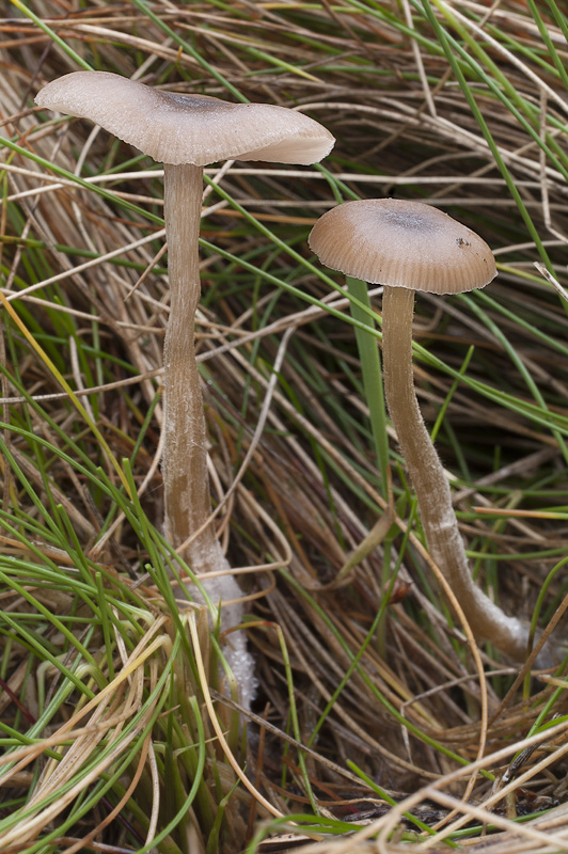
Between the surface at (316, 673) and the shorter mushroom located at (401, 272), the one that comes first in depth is the shorter mushroom located at (401, 272).
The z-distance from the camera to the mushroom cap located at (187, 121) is 4.6 inches.
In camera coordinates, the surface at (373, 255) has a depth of 4.8 inches.
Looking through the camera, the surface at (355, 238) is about 4.9 inches away.
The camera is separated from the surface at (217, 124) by 4.6 inches.
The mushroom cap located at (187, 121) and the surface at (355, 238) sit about 0.9 inches from each other.
